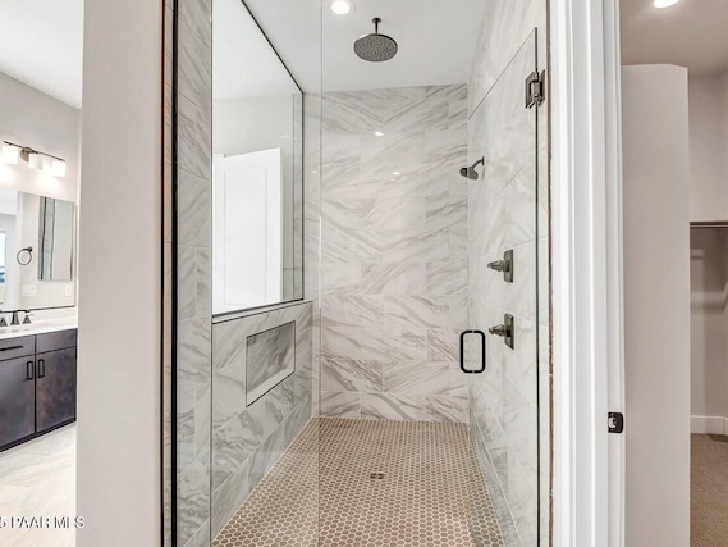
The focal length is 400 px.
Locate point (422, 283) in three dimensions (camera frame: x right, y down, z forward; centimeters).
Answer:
(45, 8, 301)

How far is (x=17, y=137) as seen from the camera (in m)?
2.98

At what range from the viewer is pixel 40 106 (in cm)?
310

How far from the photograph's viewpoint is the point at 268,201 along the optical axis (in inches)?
76.0

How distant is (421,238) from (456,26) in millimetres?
1374

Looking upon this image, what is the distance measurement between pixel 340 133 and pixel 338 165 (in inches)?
9.7

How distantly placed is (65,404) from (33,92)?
2.33 metres

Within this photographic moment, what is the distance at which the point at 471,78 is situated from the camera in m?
2.74

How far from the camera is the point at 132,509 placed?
1.15m

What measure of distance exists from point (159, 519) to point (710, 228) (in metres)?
3.19

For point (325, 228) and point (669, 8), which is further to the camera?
point (325, 228)

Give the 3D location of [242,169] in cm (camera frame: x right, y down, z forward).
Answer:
(-49, -41, 160)

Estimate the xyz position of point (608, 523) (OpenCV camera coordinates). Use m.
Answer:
(0.53, 0.54, 0.85)

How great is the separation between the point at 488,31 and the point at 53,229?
350cm

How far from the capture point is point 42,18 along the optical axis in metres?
2.31

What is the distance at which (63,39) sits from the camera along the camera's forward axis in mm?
2503

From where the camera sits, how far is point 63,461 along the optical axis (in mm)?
2333

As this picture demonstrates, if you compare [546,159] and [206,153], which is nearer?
[546,159]

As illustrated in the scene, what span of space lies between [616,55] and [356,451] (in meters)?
2.34

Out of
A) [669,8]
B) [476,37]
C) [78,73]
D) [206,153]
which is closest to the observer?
[206,153]

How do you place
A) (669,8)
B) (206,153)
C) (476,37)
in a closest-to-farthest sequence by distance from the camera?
(206,153) → (669,8) → (476,37)

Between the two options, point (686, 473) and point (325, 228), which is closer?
point (686, 473)

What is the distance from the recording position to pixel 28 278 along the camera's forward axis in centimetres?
304
